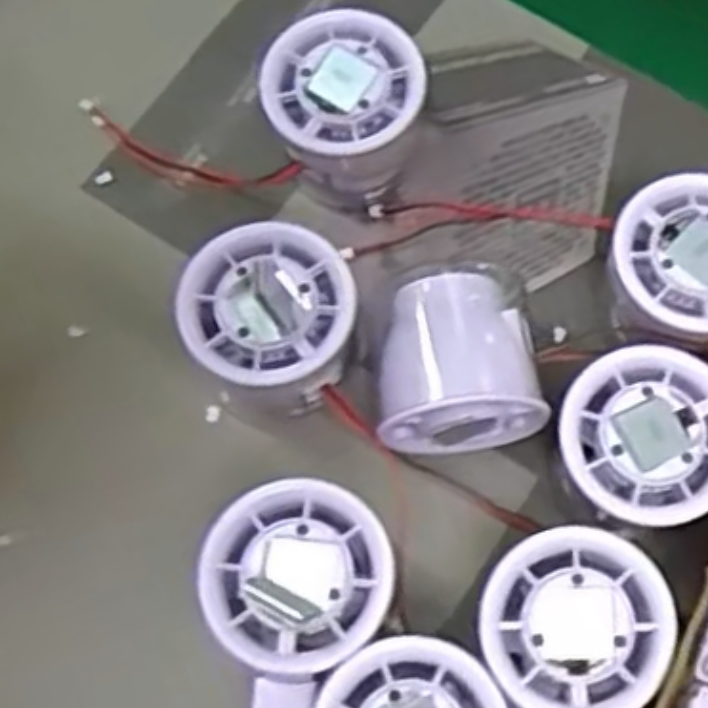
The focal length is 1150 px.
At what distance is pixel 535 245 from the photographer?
0.45 metres

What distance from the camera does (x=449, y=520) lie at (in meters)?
0.41

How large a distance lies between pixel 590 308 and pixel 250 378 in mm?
142

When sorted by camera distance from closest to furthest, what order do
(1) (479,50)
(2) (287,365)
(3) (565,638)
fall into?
(3) (565,638)
(2) (287,365)
(1) (479,50)

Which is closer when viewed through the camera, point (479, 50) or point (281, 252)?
point (281, 252)

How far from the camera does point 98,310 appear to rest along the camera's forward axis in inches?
17.73

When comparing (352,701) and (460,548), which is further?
(460,548)

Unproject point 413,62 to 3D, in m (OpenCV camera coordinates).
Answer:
(0.022, -0.107, 0.419)

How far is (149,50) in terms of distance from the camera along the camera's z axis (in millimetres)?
496

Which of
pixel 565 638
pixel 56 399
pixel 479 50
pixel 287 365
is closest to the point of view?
pixel 565 638

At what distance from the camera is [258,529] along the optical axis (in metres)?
0.36

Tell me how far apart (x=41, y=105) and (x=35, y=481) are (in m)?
0.16

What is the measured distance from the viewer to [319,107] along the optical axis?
0.42 metres

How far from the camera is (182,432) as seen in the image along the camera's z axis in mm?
432

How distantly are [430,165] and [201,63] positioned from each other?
0.11 metres

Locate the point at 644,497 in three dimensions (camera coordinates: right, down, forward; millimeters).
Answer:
(93, 46, 361)

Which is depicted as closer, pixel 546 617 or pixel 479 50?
pixel 546 617

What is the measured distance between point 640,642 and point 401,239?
183mm

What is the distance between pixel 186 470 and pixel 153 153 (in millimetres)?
134

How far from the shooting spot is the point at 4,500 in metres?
0.42

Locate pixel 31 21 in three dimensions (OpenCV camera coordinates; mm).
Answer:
(-139, -144, 510)

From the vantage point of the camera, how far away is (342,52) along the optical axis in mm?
421

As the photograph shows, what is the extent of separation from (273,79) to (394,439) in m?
0.14
